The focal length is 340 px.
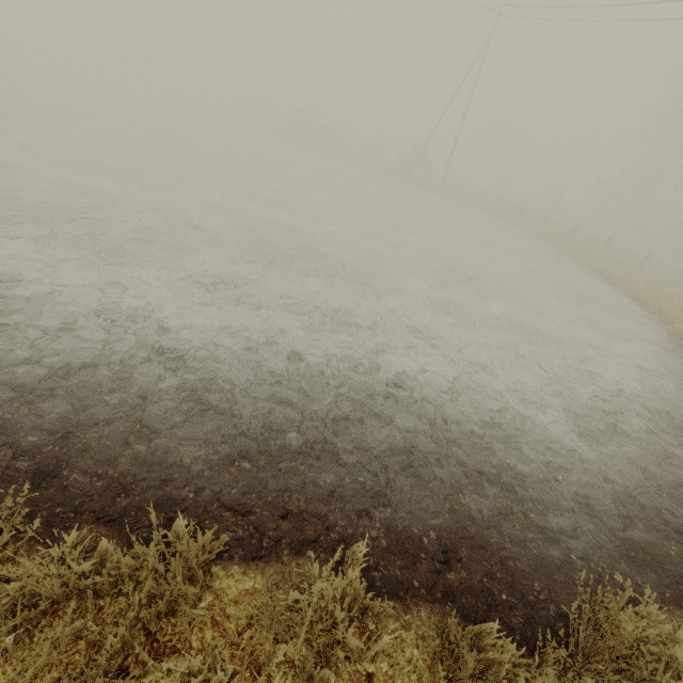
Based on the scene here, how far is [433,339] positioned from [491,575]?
4.34m

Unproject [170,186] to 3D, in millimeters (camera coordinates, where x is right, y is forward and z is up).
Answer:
(-5701, 11367, 5169)

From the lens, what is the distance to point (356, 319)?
6672mm

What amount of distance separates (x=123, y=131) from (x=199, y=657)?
23.2 metres

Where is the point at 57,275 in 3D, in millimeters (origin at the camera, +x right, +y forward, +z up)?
(-4428, 5316, 1022)

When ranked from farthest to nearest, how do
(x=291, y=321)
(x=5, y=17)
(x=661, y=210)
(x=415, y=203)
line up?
(x=5, y=17) → (x=661, y=210) → (x=415, y=203) → (x=291, y=321)

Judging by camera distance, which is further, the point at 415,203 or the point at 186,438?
the point at 415,203

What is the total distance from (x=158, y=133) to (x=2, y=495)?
2396cm

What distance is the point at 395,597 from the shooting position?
267cm

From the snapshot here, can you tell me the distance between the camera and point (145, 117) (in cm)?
2525

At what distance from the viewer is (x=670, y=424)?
619 centimetres

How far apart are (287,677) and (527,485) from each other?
10.6 ft

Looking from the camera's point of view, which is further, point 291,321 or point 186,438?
point 291,321

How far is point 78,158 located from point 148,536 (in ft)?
45.2

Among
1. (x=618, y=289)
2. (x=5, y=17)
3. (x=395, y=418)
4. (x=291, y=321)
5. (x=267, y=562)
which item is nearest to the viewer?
(x=267, y=562)

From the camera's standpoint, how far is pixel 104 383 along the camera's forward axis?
373 cm

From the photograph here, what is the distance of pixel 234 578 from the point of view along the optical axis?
2.49 m

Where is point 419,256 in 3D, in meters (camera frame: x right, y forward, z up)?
(2.73, 11.89, 2.95)

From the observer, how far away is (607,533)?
375 centimetres

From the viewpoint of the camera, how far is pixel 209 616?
228 centimetres

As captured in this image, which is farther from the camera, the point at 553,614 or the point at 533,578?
the point at 533,578

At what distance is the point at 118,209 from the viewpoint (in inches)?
330
